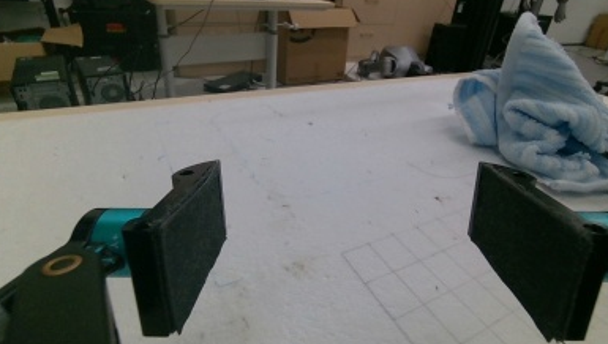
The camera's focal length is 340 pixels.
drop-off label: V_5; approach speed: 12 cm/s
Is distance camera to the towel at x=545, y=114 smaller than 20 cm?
No.

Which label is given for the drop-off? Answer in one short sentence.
The drop-off label is V_5.

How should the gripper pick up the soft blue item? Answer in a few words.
Pinch a raised fold, then lift.

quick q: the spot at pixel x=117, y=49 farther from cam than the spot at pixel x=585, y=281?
Yes.

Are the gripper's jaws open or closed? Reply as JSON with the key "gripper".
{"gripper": "open"}

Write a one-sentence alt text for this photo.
Two black gripper jaws over a white work surface, with a crumpled light blue towel on the right and boxes and equipment in the background.

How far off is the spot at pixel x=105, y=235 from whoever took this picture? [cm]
7.7 cm.

